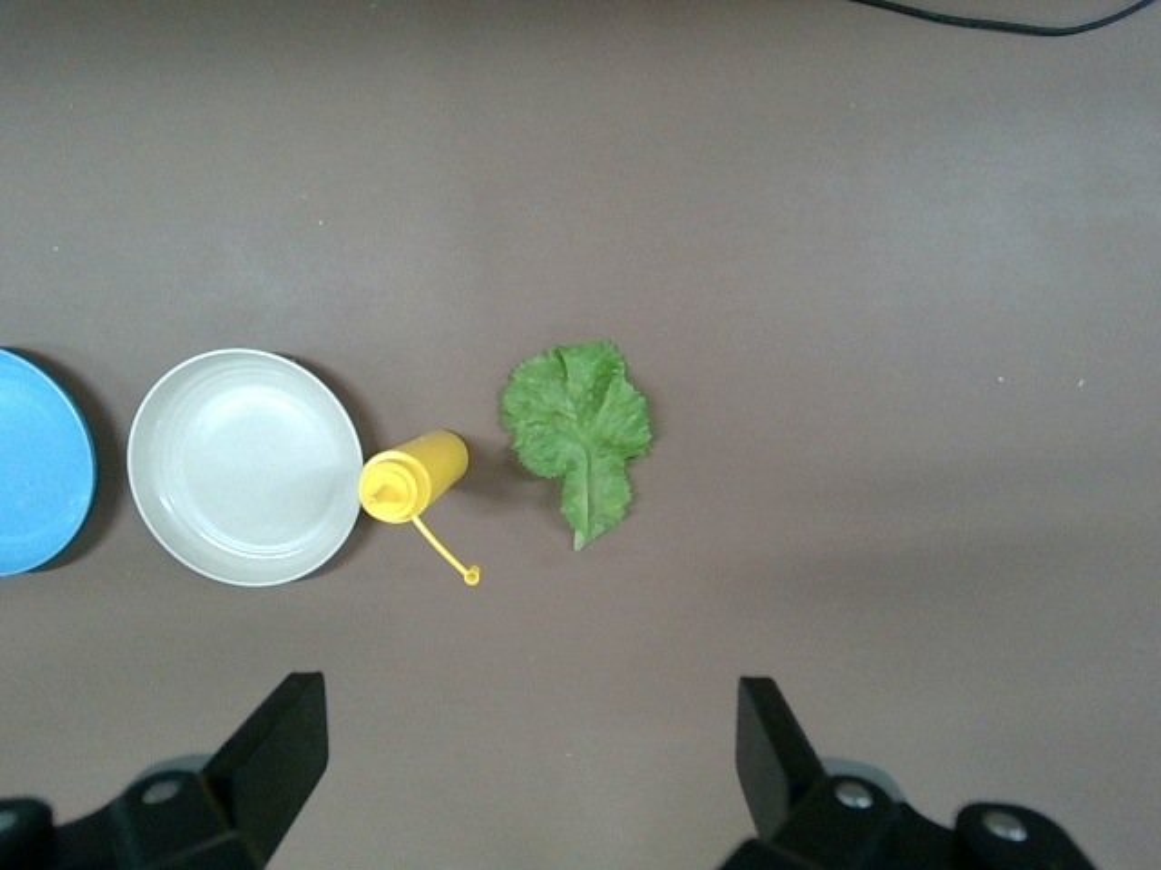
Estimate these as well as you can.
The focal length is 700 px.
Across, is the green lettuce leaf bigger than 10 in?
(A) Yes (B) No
(B) No
